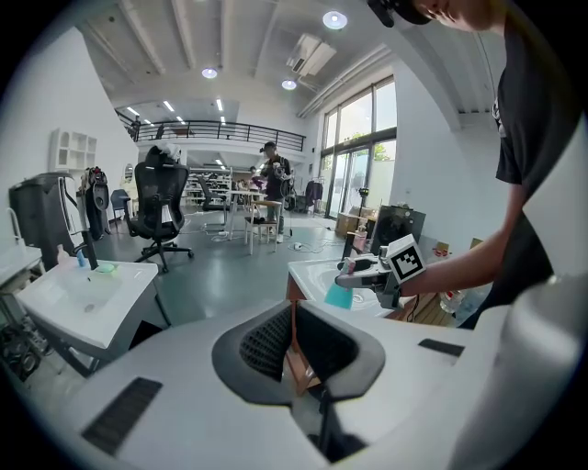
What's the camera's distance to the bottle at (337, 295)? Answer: About 375 millimeters
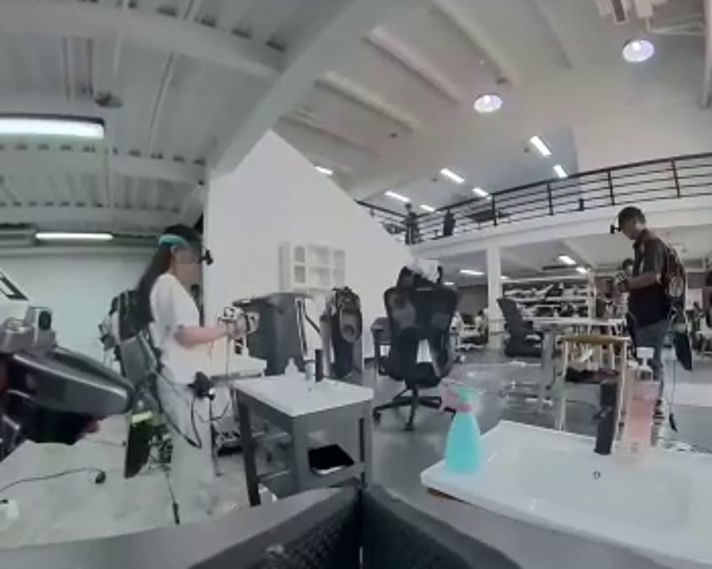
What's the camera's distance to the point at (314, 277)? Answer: About 4710 millimeters
